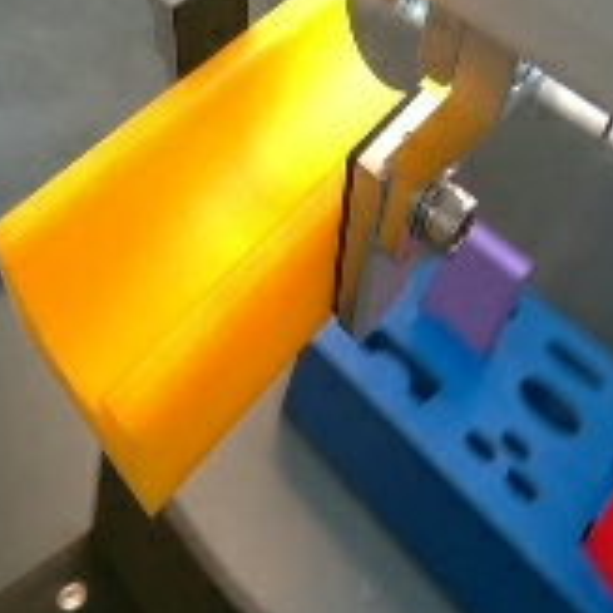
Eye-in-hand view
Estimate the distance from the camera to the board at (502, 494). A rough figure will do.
13 in
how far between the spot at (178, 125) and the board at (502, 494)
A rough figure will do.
10 in
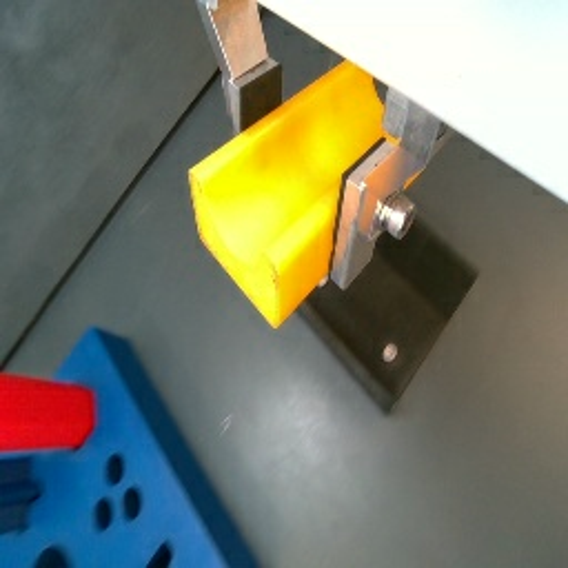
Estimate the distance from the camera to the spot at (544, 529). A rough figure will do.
10 in
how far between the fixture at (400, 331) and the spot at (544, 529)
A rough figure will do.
5 in
